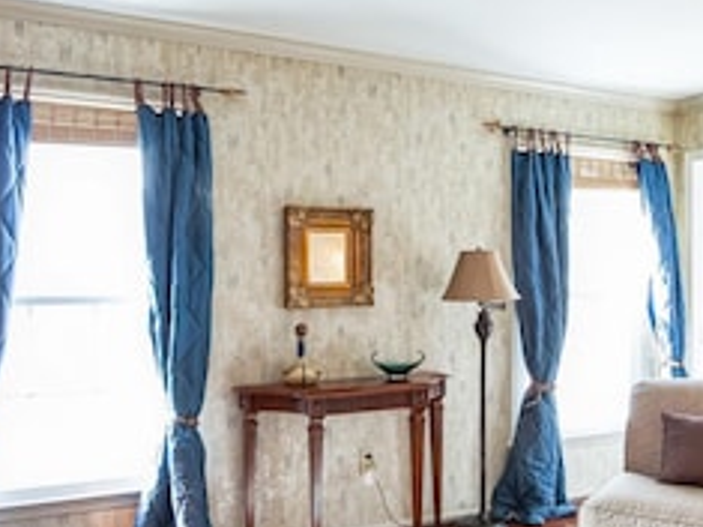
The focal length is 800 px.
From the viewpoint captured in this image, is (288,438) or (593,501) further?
(288,438)

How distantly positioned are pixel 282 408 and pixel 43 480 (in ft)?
3.48

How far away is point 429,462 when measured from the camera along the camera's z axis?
14.1 ft

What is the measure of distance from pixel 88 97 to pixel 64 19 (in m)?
0.34

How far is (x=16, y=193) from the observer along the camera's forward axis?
3.44 m

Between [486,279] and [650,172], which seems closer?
[486,279]

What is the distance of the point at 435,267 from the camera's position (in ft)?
14.1

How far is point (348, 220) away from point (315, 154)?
36 centimetres

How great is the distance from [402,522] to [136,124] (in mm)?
2384

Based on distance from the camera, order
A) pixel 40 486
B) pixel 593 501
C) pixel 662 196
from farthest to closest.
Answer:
pixel 662 196, pixel 40 486, pixel 593 501

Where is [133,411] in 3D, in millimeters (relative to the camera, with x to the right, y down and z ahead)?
(-966, 678, 3779)

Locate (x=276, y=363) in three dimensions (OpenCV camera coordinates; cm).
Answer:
(-34, 49, 396)

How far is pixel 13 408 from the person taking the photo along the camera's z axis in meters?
3.62

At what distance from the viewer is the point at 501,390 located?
14.7 ft

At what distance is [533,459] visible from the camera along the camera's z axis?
4.35m

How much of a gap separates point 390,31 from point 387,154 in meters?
0.68

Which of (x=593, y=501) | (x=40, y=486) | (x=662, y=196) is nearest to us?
(x=593, y=501)

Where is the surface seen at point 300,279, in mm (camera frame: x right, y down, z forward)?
(-224, 84, 3959)

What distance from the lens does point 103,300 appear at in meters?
3.74

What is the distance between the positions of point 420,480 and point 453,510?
619 millimetres

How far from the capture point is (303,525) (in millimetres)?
4001

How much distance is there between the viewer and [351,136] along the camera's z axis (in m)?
4.11

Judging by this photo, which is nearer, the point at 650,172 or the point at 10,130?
the point at 10,130
